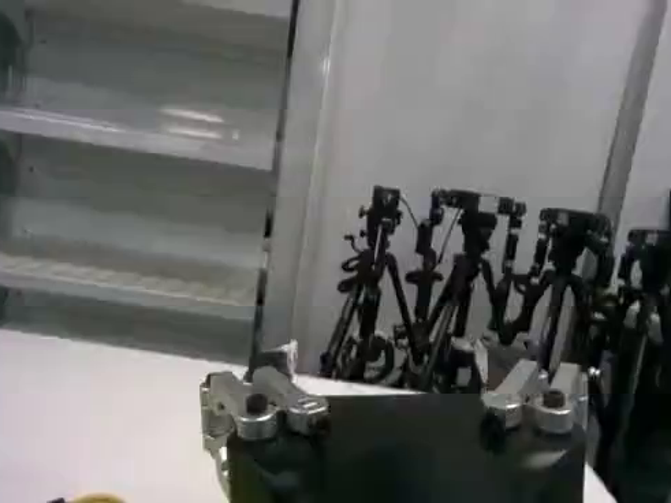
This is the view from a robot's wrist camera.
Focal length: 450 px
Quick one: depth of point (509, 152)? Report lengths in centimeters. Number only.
158.2
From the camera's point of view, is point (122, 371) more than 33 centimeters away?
Yes
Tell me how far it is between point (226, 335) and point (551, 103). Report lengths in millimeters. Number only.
1363
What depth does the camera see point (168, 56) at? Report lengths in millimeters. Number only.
1432
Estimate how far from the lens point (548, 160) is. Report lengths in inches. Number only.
62.0
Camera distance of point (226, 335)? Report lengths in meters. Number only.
1.464
